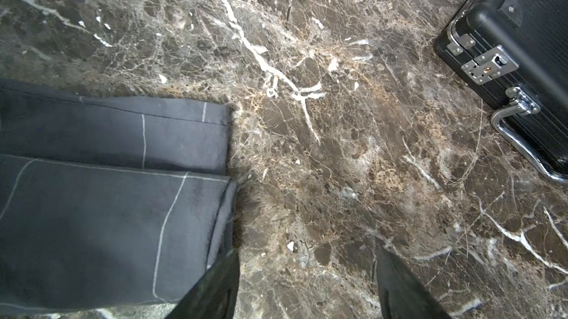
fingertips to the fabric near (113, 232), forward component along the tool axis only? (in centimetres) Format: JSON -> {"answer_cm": 4.8}
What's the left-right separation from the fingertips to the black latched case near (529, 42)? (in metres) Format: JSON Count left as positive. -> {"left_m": -0.199}
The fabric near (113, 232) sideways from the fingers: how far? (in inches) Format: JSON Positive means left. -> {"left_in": 5.5}
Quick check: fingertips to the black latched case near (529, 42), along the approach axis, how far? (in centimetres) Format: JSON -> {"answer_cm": 15.0}
